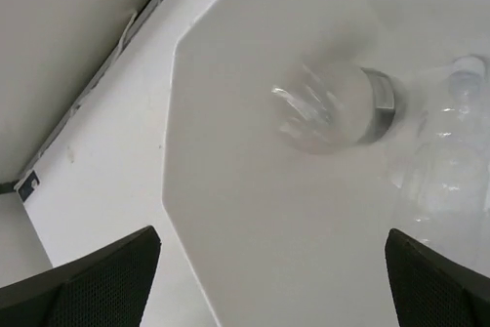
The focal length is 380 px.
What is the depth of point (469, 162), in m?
0.39
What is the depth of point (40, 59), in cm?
59.2
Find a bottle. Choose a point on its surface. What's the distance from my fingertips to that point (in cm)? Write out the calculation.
Where the fingertips would meet: pixel (271, 236), depth ≈ 14.9 cm
Bottle: pixel (439, 212), depth ≈ 41.0 cm
Ahead = object depth - fingertip depth = 41.0 - 14.9 = 26.1 cm
Right of the fingertips ≈ 17.0 cm
Down from the fingertips ≈ 0.3 cm
Distance = sqrt(ahead^2 + right^2 + down^2) = sqrt(26.1^2 + 17.0^2 + 0.3^2) = 31.1 cm
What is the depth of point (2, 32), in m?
0.51
